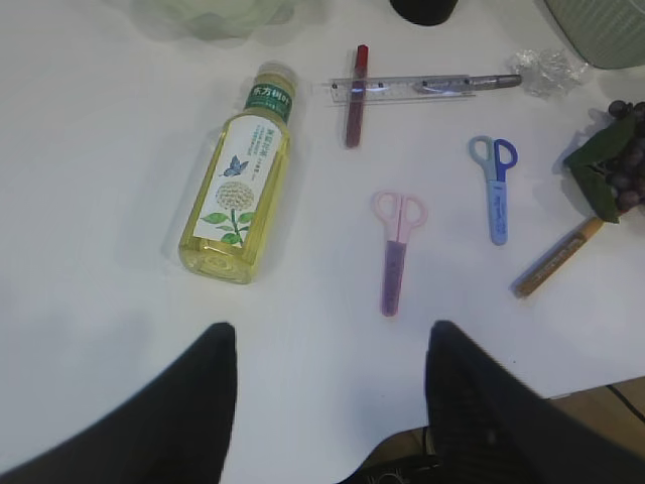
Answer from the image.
[request] Need to know how long the bottle at (223, 242) is before moving on. I need it in centimetres. Answer in a sentence.
[reply] The true length of the bottle at (223, 242), not its pixel size, is 20.6 cm.
[request] Judging by the image, how wide do you think the bottle at (223, 242) is in centimetres? Answer in a sentence.
[reply] A grasp on the bottle at (223, 242) requires a jaw opening of about 5.9 cm.
[request] What distance separates the scissors at (491, 163) from the bottle at (223, 242) in centimetres? Answer in a sentence.
[reply] Going straight from the scissors at (491, 163) to the bottle at (223, 242) covers 29.9 cm.
